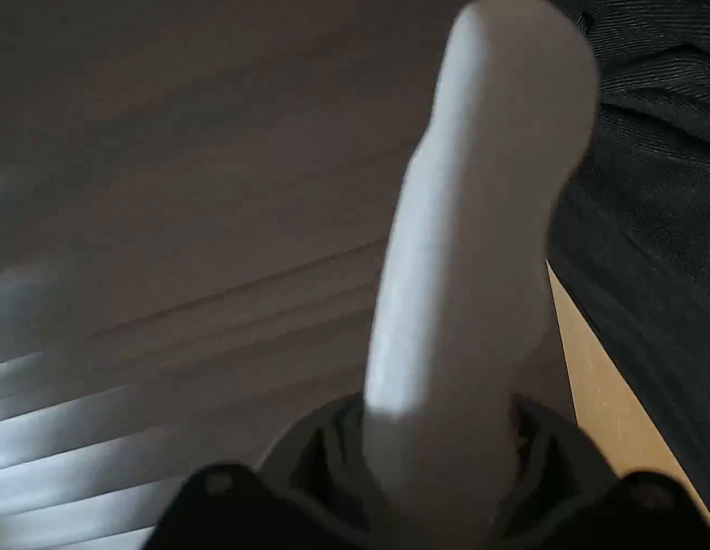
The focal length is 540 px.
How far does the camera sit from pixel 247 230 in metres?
1.254

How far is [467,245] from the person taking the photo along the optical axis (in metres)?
0.081

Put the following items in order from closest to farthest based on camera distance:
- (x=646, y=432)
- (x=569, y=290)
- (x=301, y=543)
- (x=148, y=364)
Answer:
1. (x=301, y=543)
2. (x=646, y=432)
3. (x=569, y=290)
4. (x=148, y=364)

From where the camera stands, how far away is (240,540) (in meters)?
0.072

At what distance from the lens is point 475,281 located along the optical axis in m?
0.082

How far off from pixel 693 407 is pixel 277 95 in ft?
3.274

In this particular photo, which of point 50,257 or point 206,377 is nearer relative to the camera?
point 50,257

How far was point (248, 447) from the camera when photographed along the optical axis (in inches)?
63.83

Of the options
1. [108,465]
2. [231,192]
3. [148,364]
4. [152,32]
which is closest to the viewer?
[152,32]

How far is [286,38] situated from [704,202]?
985 millimetres

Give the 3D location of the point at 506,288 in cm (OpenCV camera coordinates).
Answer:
(2.4, 0.3, 8.3)

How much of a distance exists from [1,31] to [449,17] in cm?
88.7

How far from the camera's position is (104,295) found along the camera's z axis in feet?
4.374

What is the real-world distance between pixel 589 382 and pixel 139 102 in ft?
3.265

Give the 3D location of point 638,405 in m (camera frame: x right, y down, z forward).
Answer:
(0.224, 0.108, 0.400)

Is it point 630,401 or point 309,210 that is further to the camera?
point 309,210

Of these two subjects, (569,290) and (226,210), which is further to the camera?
(226,210)

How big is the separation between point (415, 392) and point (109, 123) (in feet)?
3.939

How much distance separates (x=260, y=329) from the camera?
4.537 feet

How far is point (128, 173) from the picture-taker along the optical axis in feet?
3.856

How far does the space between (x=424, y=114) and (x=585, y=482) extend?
1.123 metres

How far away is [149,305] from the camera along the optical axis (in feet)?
4.426

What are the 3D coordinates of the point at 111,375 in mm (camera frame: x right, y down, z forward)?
(-640, 266, 1449)
